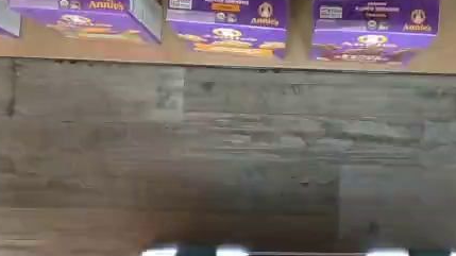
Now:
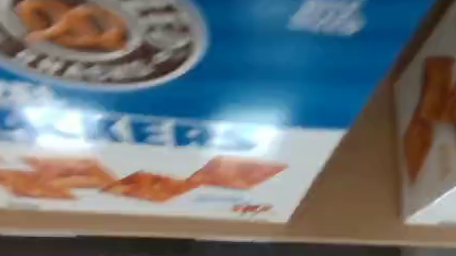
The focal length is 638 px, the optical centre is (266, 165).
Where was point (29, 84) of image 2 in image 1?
out of view
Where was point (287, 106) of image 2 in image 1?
out of view
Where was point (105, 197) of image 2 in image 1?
out of view
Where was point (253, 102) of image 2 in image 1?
out of view
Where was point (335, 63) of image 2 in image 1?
out of view
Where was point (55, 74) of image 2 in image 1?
out of view
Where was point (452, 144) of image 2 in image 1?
out of view
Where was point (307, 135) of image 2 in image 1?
out of view
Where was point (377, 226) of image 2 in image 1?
out of view
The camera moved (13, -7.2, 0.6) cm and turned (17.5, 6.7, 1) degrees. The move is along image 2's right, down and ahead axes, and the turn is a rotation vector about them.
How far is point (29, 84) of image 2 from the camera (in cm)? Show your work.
Same point in image 1: out of view, so can't triangulate
Depth ≈ 16.5 cm
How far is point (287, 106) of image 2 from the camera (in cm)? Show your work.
Same point in image 1: out of view, so can't triangulate
Depth ≈ 16.8 cm
